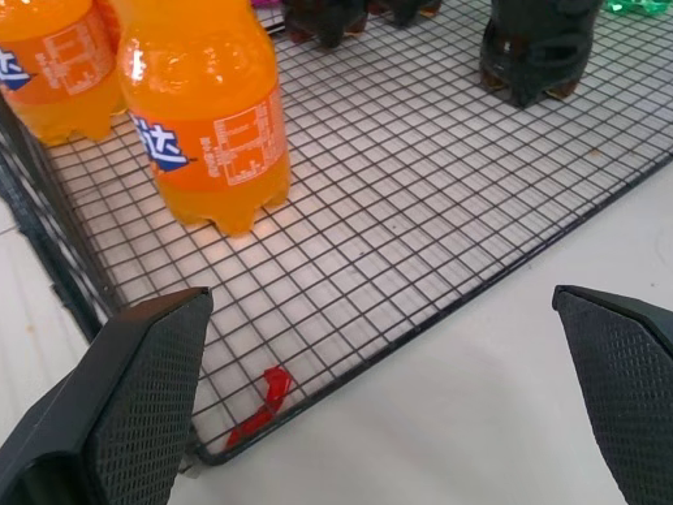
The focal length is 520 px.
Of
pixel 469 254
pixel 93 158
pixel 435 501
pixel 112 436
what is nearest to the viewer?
pixel 112 436

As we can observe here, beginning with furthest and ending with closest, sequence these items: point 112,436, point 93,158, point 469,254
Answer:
point 93,158 → point 469,254 → point 112,436

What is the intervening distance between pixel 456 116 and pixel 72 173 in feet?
0.703

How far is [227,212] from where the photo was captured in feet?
0.740

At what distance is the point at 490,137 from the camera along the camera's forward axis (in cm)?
27.9

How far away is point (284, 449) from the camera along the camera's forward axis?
0.567 ft

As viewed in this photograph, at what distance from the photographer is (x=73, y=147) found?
11.36 inches

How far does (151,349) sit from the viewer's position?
0.075 meters

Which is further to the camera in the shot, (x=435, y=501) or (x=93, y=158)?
(x=93, y=158)

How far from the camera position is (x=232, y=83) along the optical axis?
191 millimetres

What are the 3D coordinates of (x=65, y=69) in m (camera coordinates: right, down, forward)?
(-0.136, -0.092, 0.255)

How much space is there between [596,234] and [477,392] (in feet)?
0.325

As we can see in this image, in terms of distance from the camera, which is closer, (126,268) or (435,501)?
(435,501)

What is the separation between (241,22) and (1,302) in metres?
0.157

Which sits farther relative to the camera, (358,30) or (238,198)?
(358,30)

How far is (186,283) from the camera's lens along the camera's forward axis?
8.84 inches

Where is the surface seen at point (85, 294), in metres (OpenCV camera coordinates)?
(-0.046, 0.008, 0.094)

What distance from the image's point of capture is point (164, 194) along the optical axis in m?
0.227

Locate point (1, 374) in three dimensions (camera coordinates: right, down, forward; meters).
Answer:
(-0.130, 0.047, 0.197)

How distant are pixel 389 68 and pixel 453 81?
42 millimetres

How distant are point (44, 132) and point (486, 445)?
0.872 ft

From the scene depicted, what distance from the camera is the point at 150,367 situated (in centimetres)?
7.4

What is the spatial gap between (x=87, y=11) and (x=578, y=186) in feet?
0.847
